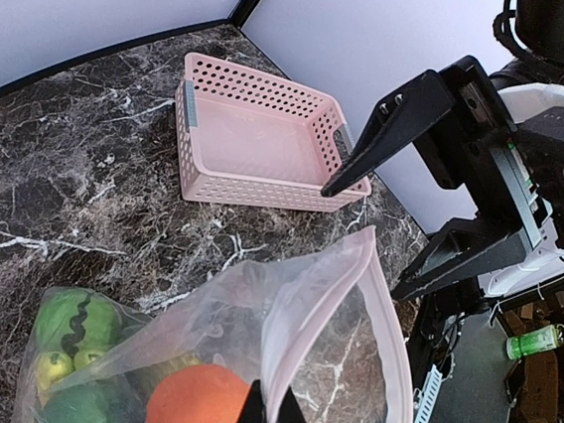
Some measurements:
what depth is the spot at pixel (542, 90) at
14.9 cm
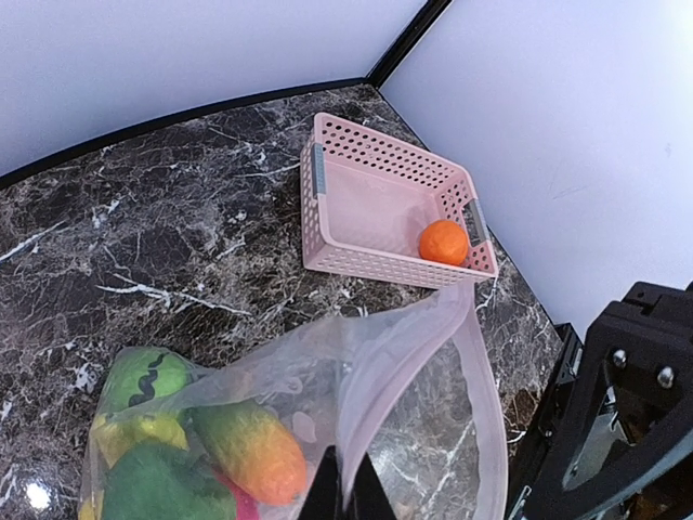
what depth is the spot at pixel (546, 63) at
54.9 cm
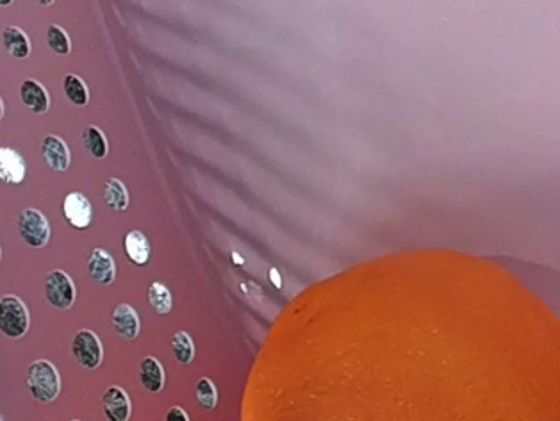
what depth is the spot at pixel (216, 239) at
17.2 cm
